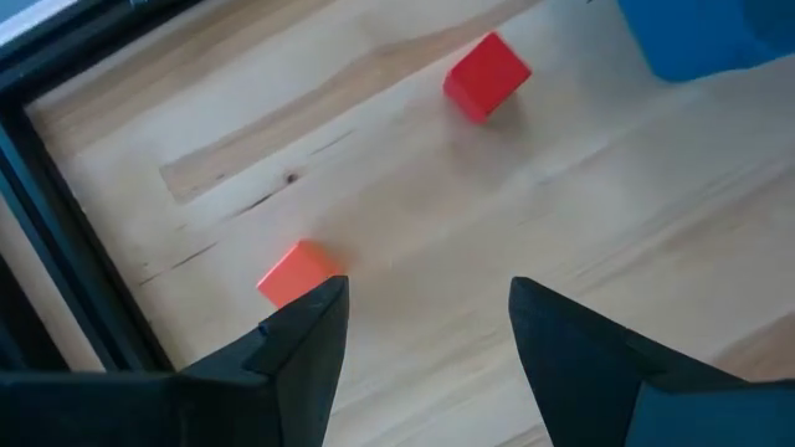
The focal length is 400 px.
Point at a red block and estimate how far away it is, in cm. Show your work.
Location: (487, 76)
Edges: (458, 104), (513, 52)
Span in pixels = sqrt((513 - 458)^2 + (104 - 52)^2) = 76 px
Actual span ≈ 3.6 cm
Depth = focal length * actual span / span in pixels = 400 * 3.6 / 76 = 18.9 cm
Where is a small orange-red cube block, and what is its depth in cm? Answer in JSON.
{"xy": [304, 267], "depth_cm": 19.9}
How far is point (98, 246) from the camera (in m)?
0.226
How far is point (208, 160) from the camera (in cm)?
22.7
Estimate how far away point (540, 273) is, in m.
0.227
